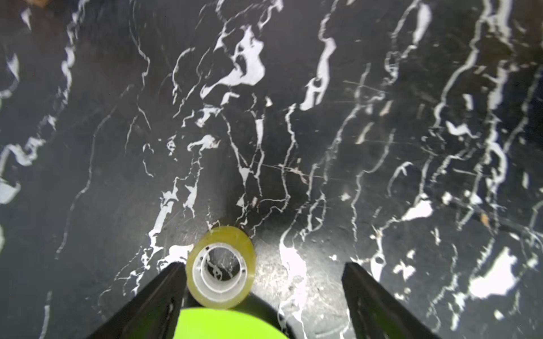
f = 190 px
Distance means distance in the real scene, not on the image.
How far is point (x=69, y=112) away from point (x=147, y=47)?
7.2 centimetres or so.

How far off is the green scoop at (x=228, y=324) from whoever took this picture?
It's 13.0 centimetres away.

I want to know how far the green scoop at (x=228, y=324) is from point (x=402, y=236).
That's roughly 13.6 centimetres.

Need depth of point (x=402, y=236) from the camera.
About 13.9 centimetres from the camera.

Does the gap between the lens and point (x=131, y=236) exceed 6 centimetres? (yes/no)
yes

